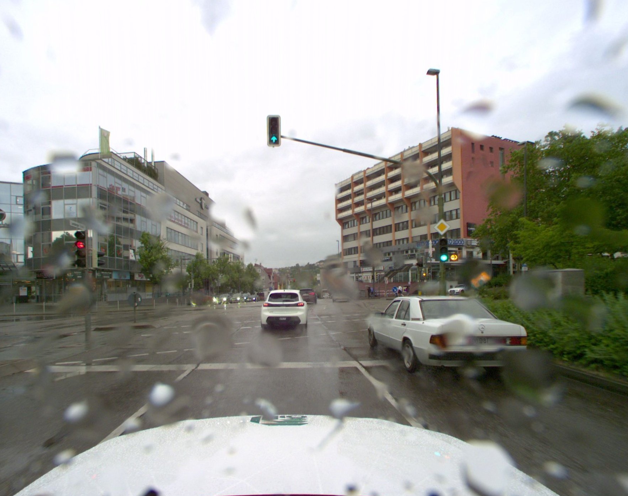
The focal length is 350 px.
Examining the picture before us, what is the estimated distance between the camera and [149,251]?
1727 inches

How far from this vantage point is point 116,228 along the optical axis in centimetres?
4073

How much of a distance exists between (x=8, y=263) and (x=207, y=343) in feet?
163

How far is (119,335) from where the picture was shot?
34.3 ft

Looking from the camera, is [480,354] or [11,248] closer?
[480,354]

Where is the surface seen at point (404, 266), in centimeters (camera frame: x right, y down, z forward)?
(1560, 358, 6402)

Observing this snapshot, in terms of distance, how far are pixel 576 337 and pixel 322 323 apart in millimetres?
9194

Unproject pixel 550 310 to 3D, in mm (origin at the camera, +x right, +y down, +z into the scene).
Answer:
(5086, 1399, 8127)

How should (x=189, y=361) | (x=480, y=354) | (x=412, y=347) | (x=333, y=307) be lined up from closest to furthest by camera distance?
(x=480, y=354) < (x=412, y=347) < (x=189, y=361) < (x=333, y=307)

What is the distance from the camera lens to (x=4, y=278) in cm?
4114

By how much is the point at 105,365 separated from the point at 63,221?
38.8 meters

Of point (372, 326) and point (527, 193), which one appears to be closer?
point (372, 326)

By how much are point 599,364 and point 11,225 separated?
57.8m

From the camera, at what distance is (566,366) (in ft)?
20.8

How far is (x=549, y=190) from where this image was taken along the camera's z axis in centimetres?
3354

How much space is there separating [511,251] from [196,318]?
15.4 m

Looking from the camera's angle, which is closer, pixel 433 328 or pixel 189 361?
pixel 433 328

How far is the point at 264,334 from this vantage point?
37.3 feet

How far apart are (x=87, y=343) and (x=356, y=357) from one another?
25.2ft

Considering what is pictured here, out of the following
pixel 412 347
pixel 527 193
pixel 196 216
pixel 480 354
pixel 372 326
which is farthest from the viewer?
pixel 196 216

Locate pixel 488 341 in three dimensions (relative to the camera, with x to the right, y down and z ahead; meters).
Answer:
(2.55, 1.40, 5.38)

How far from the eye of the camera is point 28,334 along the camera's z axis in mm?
11195

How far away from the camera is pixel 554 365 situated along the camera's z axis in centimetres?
643
